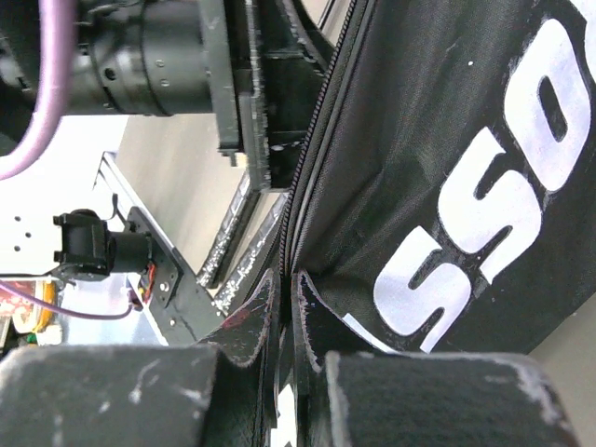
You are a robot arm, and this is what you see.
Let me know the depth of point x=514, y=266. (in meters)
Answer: 0.159 m, roughly.
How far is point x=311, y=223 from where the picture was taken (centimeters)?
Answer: It's roughly 11.9 cm from the lens.
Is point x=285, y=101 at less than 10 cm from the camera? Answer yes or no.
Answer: no
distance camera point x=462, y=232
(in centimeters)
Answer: I'd estimate 14.2 cm.
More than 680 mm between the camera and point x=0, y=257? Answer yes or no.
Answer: no
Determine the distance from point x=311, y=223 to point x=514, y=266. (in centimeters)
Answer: That's roughly 10.0 cm.
